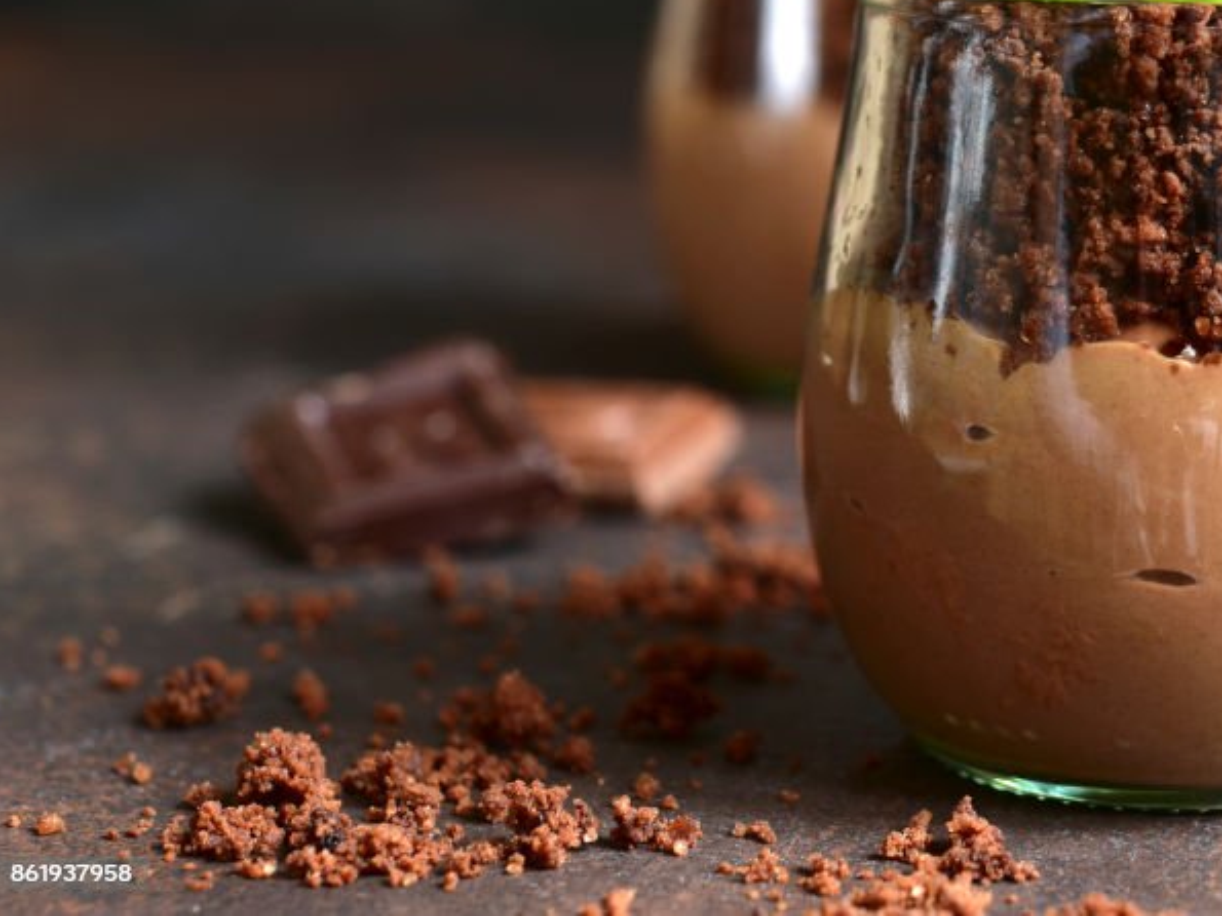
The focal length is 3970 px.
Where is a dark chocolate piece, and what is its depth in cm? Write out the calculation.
Pixel: (407, 459)
Endpoints: (247, 467), (551, 450)
Size in pixels = √((551 − 247)² + (467 − 450)²) = 304 px
Actual size ≈ 3.7 cm
Distance = focal length × actual size / size in pixels = 3970 × 3.7 / 304 = 48.3 cm
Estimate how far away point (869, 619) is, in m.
0.383
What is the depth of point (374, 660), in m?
0.430
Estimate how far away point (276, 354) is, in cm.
56.8
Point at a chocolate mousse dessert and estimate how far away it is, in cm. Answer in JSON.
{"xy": [1144, 307], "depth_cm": 36.2}
